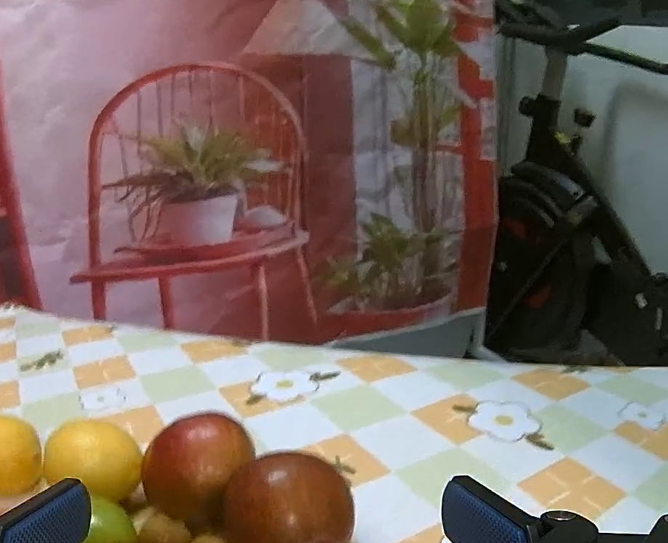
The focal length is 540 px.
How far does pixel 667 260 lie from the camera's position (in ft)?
3.95

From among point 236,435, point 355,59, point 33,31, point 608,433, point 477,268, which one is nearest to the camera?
point 236,435

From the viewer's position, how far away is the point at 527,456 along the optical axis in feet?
1.10

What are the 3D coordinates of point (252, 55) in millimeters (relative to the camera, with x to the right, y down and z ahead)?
(-136, -397, 927)

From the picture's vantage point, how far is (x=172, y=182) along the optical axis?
91.8cm

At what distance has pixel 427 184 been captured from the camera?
117.9cm

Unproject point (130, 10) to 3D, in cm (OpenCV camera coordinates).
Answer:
(-32.5, -45.7, 80.2)

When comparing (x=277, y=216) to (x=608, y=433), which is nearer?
(x=608, y=433)

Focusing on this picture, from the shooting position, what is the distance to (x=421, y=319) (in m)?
1.27

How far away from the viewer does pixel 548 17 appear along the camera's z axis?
1.20 meters

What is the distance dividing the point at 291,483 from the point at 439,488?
11.8cm

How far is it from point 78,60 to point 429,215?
0.79 metres

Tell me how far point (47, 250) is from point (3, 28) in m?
0.40

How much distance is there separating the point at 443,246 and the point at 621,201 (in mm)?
564

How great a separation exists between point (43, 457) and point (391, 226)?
3.101ft

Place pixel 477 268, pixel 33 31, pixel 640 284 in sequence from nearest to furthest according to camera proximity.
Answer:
pixel 33 31
pixel 640 284
pixel 477 268

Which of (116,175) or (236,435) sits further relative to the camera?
(116,175)

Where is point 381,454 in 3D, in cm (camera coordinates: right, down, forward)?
(3.3, 12.0, 34.4)

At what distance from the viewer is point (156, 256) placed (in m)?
0.94

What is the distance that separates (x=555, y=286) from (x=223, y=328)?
79.3 centimetres

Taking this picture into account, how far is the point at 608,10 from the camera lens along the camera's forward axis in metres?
1.37

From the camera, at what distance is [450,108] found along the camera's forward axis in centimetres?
115.6

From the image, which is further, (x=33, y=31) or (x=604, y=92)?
(x=604, y=92)
